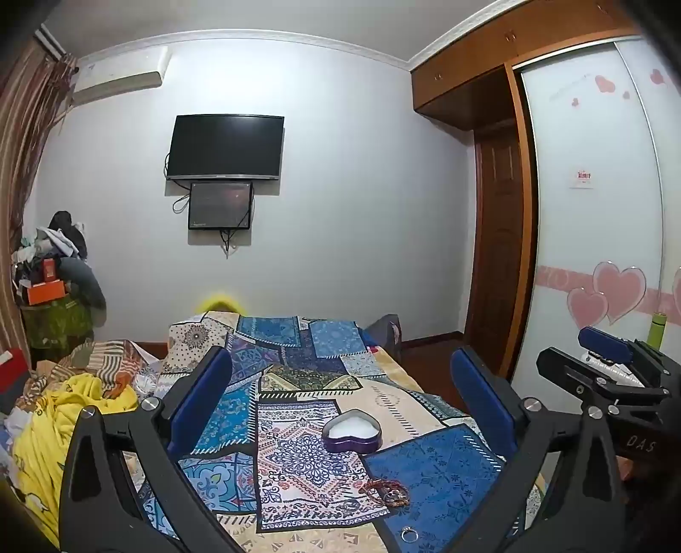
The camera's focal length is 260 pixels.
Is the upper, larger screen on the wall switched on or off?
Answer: It looks switched off, as its screen is dark.
Find the distance between the spot at column 488, row 345 and the camera. (Unit: centimeters) Just the number.
Answer: 197.5
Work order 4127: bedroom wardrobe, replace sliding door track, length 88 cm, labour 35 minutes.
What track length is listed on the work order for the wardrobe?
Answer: The work order lists a track length of 88 cm.
The spot at column 500, row 352 — depth? (Unit: centimeters) Just the number.
Answer: 183.1
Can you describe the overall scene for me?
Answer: This is a bedroom with a bed covered in a patterned patchwork spread, with a few small items lying on it. Screens hang on the pale far wall, and clothes and other belongings are piled up on the left. On the right are a brown door and a white sliding wardrobe decorated with pink hearts, and black gripper arms with blue pads reach in from the front.
In three-dimensional space, how far apart are the beads seen at column 387, row 493 and the spot at column 524, row 221? (Unit: centimeters) Just the number.
Answer: 130.4
How much extra depth does the spot at column 436, row 407 have over the beads seen at column 387, row 493? (Unit: centimeters) Just the number.
Answer: 22.2
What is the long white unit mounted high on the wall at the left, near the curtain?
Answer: An air conditioner
